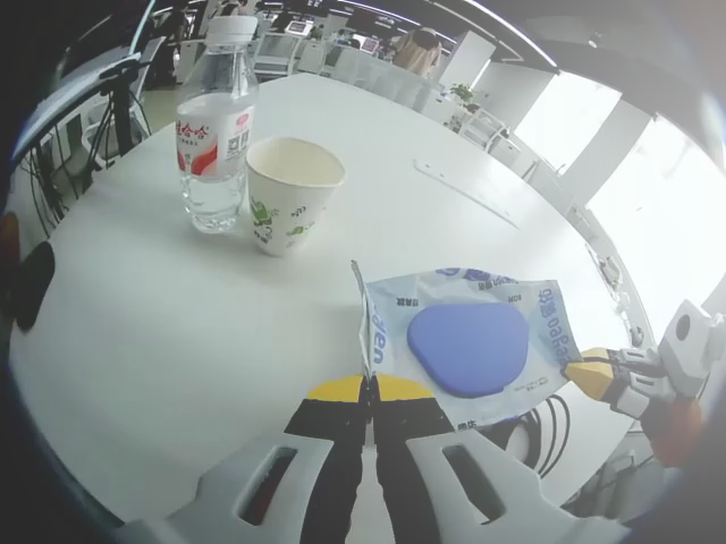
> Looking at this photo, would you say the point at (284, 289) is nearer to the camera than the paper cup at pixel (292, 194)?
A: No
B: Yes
A
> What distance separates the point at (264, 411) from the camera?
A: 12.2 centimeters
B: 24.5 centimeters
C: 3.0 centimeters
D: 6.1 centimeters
A
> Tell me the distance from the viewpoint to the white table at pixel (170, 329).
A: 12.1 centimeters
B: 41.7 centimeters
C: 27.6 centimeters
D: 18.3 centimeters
A
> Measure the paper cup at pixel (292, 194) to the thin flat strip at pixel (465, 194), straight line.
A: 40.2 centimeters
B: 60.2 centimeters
A
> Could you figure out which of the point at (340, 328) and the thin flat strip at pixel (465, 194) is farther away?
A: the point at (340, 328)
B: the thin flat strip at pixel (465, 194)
B
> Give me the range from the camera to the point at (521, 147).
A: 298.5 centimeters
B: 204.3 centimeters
A
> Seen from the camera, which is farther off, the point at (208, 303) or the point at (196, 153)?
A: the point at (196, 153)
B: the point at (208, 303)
B
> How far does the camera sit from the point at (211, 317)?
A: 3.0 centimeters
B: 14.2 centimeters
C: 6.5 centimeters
B
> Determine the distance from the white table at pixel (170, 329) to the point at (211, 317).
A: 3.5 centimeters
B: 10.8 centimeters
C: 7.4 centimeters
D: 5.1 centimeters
A
